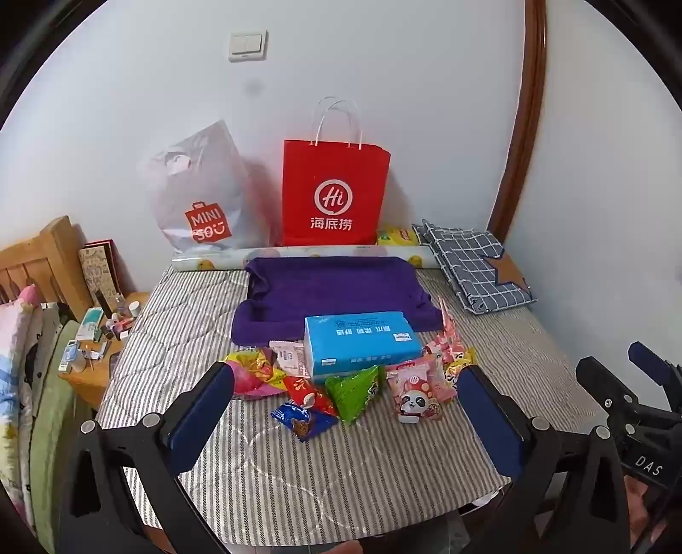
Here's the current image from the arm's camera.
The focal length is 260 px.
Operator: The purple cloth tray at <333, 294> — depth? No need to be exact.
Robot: I'd say 52 cm.
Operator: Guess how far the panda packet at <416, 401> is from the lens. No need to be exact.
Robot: It's roughly 29 cm from the lens.
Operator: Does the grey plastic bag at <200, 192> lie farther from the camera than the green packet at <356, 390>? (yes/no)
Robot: Yes
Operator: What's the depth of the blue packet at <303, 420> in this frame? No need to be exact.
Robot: Estimated at 28 cm.
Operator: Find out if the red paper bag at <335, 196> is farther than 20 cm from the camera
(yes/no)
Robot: Yes
